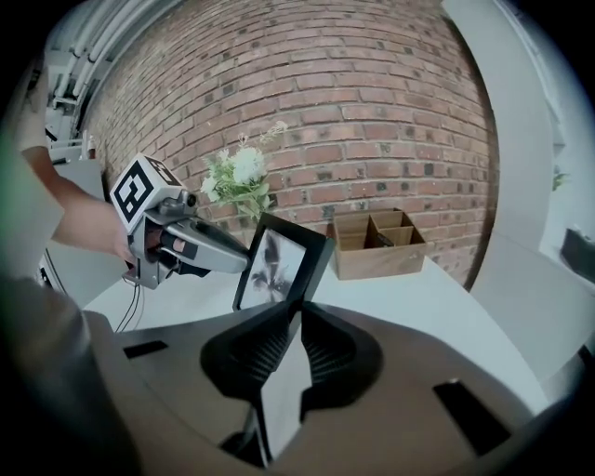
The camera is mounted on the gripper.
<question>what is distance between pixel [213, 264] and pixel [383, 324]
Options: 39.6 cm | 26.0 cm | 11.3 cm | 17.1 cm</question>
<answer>17.1 cm</answer>
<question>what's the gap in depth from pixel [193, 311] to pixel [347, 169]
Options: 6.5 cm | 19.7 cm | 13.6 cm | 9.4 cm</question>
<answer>13.6 cm</answer>
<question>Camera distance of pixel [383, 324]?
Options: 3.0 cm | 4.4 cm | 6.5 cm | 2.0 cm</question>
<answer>6.5 cm</answer>
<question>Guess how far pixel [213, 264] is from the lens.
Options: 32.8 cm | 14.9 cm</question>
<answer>14.9 cm</answer>
